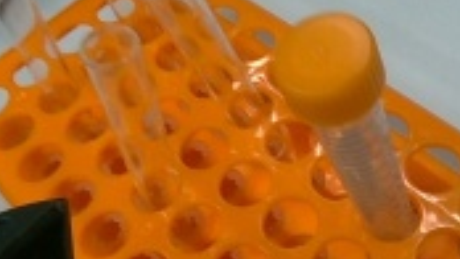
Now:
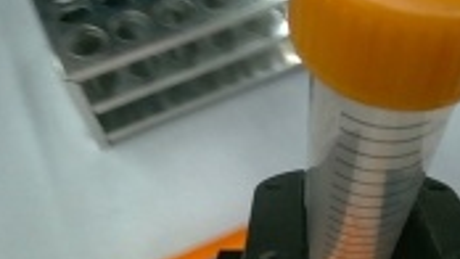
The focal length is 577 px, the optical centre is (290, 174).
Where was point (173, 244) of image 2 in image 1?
hidden
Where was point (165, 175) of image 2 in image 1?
hidden
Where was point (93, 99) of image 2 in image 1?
out of view
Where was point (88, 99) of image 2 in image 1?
out of view
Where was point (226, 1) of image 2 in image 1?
out of view
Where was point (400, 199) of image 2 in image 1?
on the gripper
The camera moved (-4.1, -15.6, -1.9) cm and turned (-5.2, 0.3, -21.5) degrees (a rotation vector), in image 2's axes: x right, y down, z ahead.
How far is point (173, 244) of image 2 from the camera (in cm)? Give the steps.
Match in image 1: hidden, so can't triangulate
Depth ≈ 31.4 cm
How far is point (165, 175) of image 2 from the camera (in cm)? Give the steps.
Match in image 1: hidden, so can't triangulate
Depth ≈ 33.3 cm
